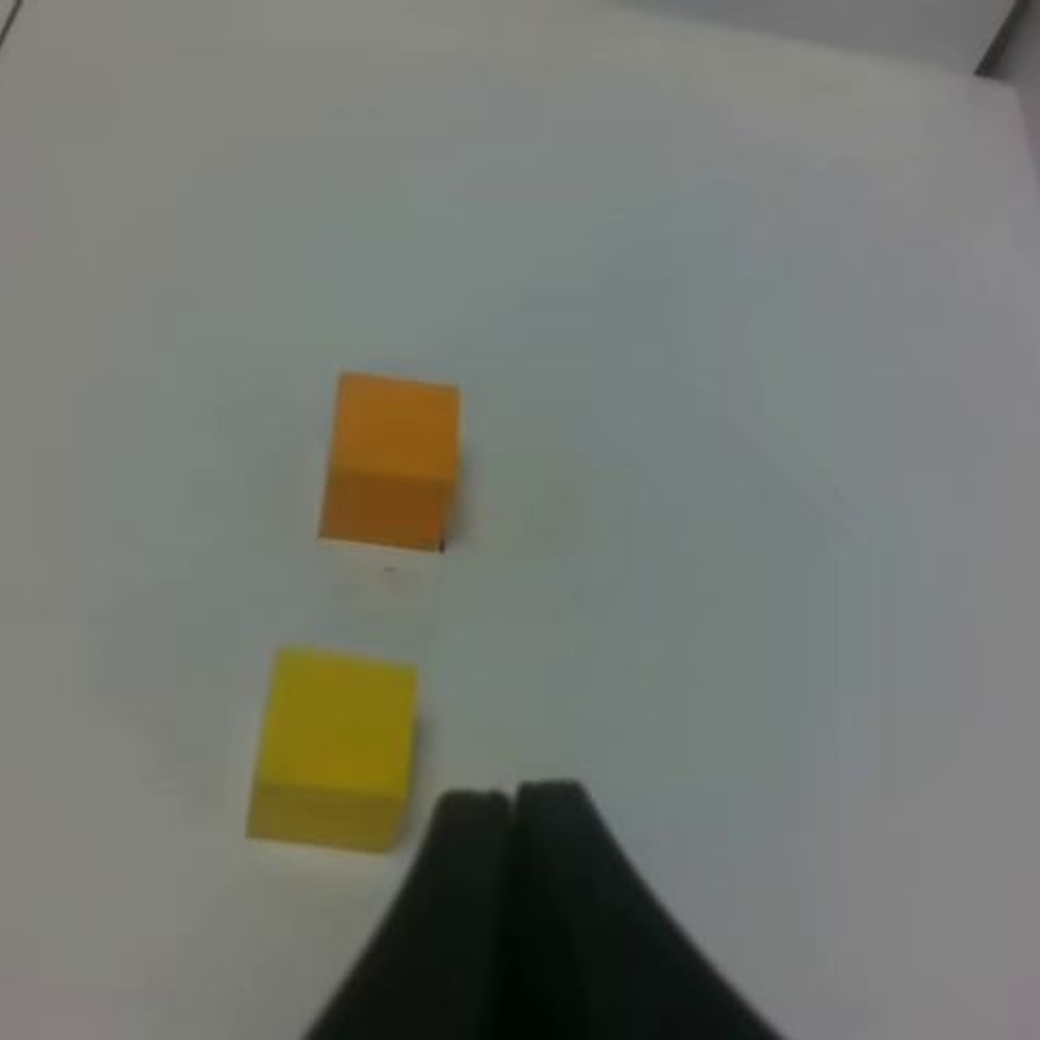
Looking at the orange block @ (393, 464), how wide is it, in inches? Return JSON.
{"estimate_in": 1.6}
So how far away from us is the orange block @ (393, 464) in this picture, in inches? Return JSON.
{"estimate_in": 16.4}
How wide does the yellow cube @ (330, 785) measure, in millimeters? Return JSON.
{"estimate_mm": 40}
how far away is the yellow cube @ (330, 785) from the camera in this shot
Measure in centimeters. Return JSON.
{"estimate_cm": 35.2}
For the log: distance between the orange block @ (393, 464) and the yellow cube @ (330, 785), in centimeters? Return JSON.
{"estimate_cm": 11.0}
